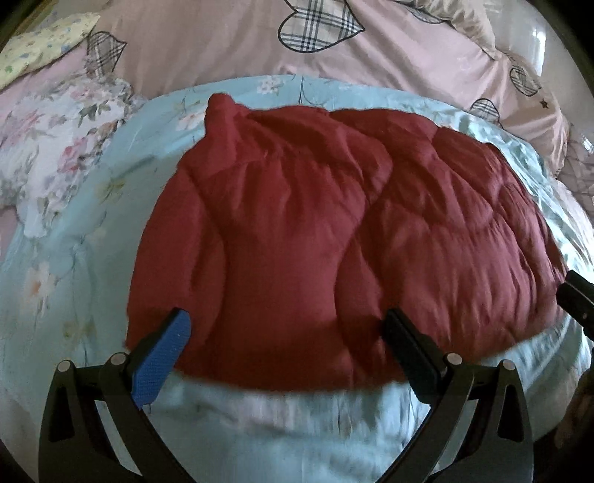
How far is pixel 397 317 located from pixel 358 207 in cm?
8.2

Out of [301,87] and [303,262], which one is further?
[301,87]

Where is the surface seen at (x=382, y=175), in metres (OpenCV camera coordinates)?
(0.077, -0.055, 0.167)

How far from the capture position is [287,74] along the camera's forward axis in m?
0.429

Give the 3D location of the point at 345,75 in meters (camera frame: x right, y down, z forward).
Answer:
(0.142, -0.407, 0.432)

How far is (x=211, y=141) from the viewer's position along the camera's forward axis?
18.1 centimetres

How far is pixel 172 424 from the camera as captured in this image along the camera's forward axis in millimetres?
126

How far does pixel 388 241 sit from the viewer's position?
0.135 metres

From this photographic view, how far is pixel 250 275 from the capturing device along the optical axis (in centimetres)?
12.5

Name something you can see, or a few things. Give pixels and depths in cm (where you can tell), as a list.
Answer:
- dark red quilted padded garment (316, 237): 13.6 cm
- light blue floral sheet (67, 282)
- white floral cloth (55, 156)

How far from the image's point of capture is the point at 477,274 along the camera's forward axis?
0.381ft

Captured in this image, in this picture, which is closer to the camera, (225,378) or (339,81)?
(225,378)

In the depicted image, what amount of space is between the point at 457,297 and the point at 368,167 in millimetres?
120

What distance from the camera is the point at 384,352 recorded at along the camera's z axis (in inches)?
4.23

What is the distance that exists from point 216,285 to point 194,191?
7.7 cm

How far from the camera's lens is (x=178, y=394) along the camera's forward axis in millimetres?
146

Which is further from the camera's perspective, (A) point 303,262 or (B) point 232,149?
(B) point 232,149

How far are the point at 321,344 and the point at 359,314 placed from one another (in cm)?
2.6
